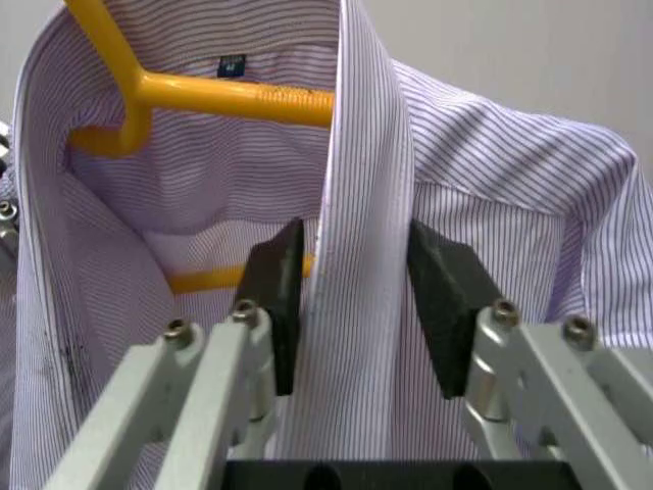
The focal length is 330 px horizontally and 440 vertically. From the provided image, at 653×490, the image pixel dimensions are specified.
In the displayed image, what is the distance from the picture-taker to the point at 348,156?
0.13 m

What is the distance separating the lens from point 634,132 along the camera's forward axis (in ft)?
1.34

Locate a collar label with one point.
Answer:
(232, 66)

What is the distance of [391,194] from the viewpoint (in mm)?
144
